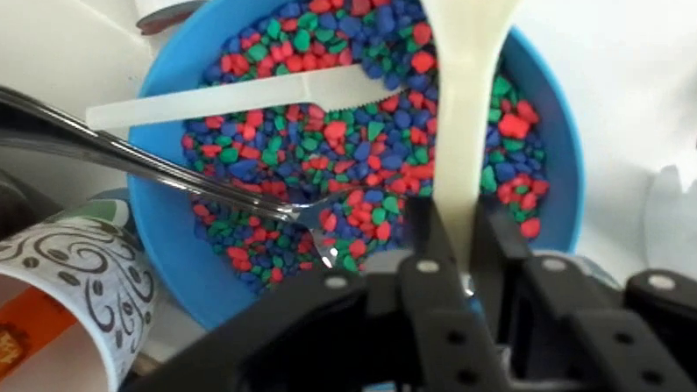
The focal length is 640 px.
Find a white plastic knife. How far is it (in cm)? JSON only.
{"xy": [337, 89], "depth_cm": 25.6}
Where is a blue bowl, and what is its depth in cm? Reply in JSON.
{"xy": [212, 295], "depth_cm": 28.3}
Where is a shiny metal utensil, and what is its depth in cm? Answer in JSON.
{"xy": [5, 119], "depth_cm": 24.4}
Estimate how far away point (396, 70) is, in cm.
25.9
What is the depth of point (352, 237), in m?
0.276
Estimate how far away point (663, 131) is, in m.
0.280
